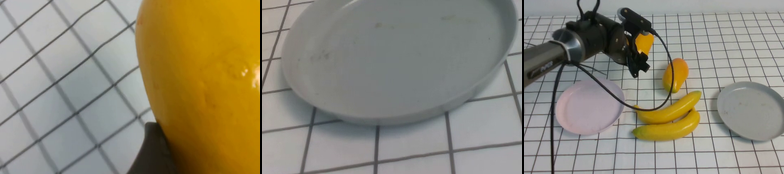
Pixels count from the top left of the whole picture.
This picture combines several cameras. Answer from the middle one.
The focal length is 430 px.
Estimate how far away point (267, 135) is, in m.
0.309
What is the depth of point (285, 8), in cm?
43.3
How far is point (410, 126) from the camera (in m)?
0.294
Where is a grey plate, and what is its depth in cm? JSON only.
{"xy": [397, 40], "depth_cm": 36.2}
